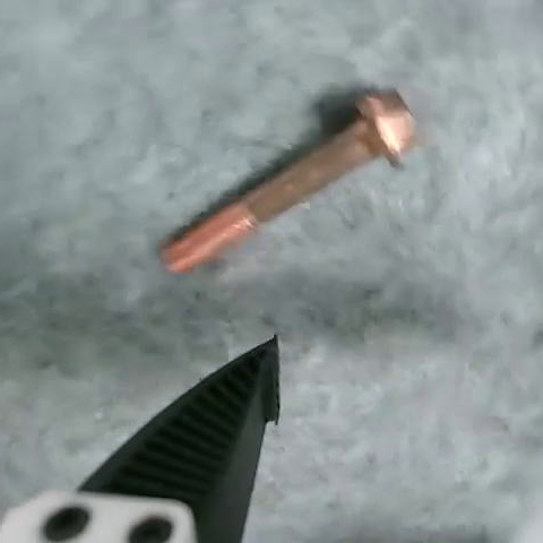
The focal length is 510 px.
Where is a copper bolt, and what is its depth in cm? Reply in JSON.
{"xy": [381, 130], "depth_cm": 12.1}
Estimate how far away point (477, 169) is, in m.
0.14
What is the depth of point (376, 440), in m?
0.17
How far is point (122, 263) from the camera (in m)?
0.15
